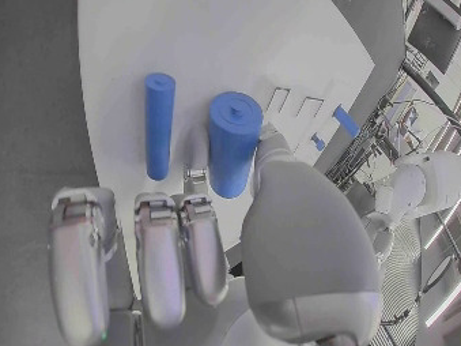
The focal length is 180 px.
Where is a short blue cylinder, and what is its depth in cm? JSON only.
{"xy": [159, 87], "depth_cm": 7.5}
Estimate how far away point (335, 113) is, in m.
0.239
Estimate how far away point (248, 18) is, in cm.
8.8
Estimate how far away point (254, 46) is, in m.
0.103
